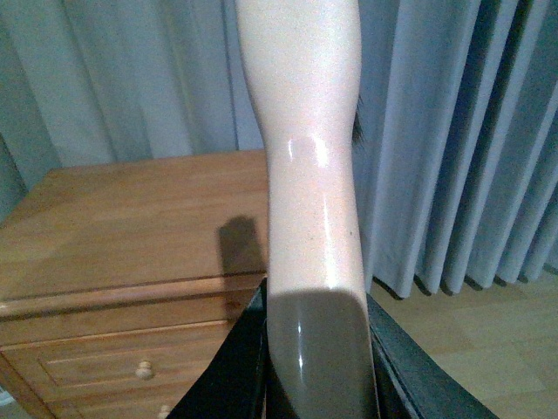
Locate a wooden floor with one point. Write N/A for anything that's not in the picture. (488, 341)
